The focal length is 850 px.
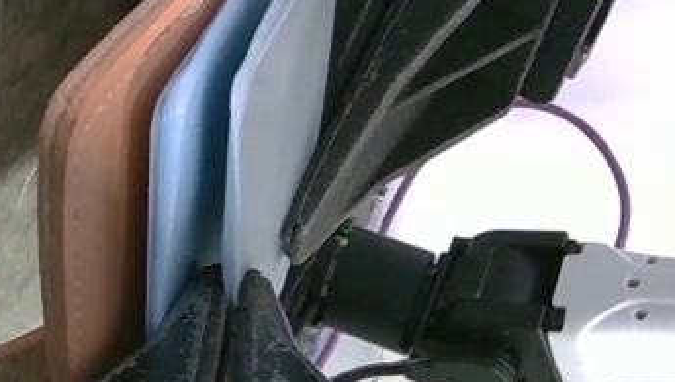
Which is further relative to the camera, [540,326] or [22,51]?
[540,326]

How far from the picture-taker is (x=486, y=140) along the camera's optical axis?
76.6cm

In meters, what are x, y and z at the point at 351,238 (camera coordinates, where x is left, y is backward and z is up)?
(-0.007, -0.494, -0.027)

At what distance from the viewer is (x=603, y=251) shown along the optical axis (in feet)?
1.46

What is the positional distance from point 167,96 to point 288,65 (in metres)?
0.04

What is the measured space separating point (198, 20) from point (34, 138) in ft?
0.30

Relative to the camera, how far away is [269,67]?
5.23 inches

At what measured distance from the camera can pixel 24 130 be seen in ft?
0.63

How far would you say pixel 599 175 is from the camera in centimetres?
74.6

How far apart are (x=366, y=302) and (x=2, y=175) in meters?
0.31

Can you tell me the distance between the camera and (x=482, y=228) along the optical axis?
2.702ft

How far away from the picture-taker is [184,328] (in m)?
0.11

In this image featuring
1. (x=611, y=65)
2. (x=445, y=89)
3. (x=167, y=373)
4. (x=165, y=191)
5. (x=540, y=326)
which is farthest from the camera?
(x=611, y=65)

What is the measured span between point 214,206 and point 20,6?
8.0cm

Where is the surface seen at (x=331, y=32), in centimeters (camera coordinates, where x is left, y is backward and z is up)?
(0.1, -17.2, 3.2)

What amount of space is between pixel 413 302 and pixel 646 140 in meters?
0.33

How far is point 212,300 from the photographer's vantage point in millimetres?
123

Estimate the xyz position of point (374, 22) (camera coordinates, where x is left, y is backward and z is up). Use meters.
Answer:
(-0.007, -0.173, 0.034)

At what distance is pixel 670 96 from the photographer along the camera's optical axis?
0.68m

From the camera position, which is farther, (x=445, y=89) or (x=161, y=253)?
(x=445, y=89)

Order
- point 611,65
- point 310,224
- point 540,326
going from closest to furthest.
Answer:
point 310,224 < point 540,326 < point 611,65

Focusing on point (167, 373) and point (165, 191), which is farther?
point (165, 191)
